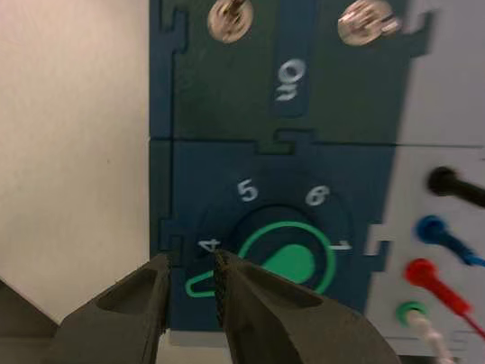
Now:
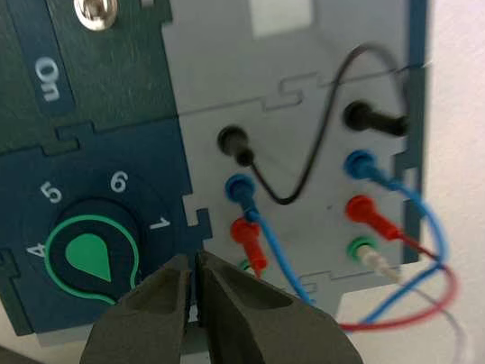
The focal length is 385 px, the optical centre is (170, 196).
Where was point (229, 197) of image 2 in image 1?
[419, 236]
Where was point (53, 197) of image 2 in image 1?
[247, 196]
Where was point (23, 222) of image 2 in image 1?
[206, 214]
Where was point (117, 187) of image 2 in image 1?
[312, 201]
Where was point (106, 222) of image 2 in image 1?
[315, 234]
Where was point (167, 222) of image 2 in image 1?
[348, 246]
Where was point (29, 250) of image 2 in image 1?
[201, 242]
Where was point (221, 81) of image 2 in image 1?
[450, 122]
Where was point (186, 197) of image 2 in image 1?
[372, 226]
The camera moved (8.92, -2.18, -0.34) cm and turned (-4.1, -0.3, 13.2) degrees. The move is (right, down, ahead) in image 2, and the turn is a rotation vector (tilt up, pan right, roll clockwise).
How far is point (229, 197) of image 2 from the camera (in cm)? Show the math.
Match in image 1: (419, 236)
Lens distortion: small
Without the rotation = (419, 236) rotated by (4.1, 0.3, -13.2) degrees = (421, 150)
Disparity in x = 421 - 229 = 192 px
Pixels from centre = 421 - 170 = 251 px
Depth = (focal length * move right - pixels from centre * move ahead) / disparity = (385 * 8.92 - 251 * (-0.34)) / 192 = (3434.2 - (-85.34)) / 192 = 3519.54 / 192 = 18.3 cm
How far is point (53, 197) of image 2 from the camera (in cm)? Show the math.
Match in image 1: (247, 196)
Lens distortion: small
Without the rotation = (247, 196) rotated by (4.1, 0.3, -13.2) degrees = (244, 151)
Disparity in x = 244 - 53 = 191 px
Pixels from centre = 244 - 170 = 74 px
Depth = (focal length * move right - pixels from centre * move ahead) / disparity = (385 * 8.92 - 74 * (-0.34)) / 191 = (3434.2 - (-25.16)) / 191 = 3459.36 / 191 = 18.1 cm
